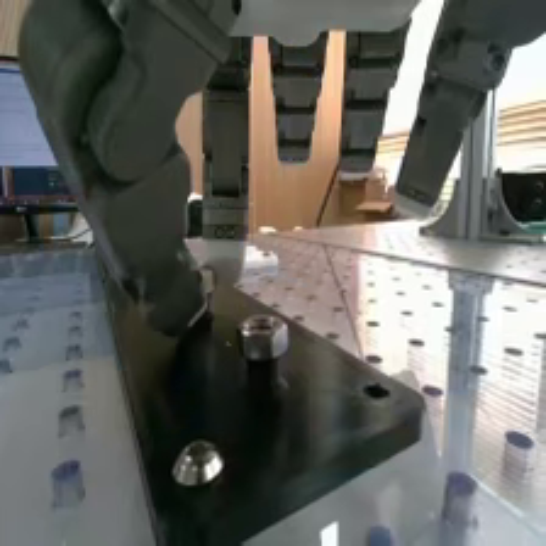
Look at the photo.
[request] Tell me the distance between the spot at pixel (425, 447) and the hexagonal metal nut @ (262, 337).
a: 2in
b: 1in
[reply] a
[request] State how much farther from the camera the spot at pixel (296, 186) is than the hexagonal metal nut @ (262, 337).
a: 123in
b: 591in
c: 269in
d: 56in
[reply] a
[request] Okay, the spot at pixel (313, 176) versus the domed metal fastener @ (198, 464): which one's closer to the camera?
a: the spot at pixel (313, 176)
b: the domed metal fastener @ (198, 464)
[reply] b
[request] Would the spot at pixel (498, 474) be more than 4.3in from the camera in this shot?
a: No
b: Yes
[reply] a
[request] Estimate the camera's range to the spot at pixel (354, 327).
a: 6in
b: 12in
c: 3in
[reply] a
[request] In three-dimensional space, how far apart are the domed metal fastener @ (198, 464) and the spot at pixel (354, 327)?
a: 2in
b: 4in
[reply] b
